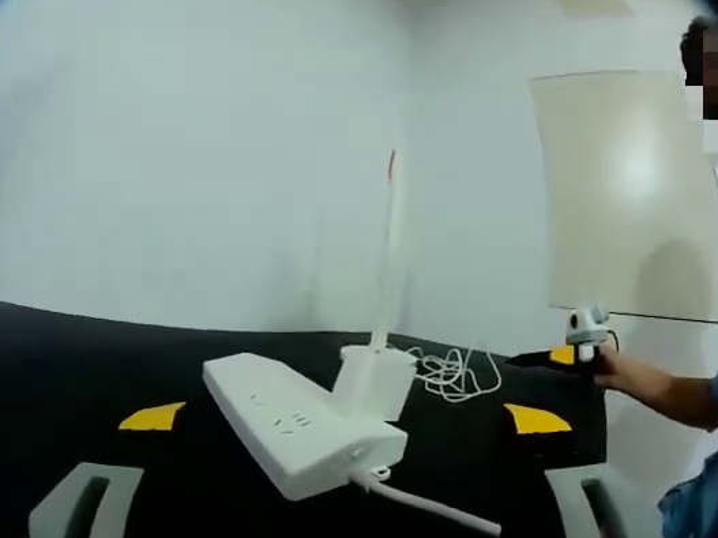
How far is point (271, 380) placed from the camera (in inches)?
9.78

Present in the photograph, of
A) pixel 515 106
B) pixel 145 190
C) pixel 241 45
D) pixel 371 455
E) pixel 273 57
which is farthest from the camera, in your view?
pixel 515 106

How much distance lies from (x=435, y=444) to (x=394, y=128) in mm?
1046

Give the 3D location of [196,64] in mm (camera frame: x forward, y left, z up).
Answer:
(496, 395, 514)

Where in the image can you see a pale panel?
[624, 194]

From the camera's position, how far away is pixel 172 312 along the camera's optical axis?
1.702 feet

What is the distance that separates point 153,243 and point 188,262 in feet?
0.303

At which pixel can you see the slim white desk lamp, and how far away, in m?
(388, 255), 0.568 m

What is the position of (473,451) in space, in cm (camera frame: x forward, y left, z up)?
(20.3, -10.3, -16.0)

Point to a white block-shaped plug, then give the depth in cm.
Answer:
(375, 380), 20.7 cm

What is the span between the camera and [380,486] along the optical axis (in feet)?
0.464

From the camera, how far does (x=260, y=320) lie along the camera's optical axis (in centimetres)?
67.3

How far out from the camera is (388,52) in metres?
0.977

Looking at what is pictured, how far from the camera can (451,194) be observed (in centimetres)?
89.6

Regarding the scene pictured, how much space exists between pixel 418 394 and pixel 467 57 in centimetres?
119.3

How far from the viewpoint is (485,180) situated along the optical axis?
810mm

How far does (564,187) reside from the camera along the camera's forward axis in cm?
62.7

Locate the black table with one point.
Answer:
[25, 377]

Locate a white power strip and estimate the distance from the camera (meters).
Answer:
(297, 425), 0.174 meters

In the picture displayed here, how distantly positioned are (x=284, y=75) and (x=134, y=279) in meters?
0.665

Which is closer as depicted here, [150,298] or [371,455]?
[371,455]

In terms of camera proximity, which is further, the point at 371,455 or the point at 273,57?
the point at 273,57
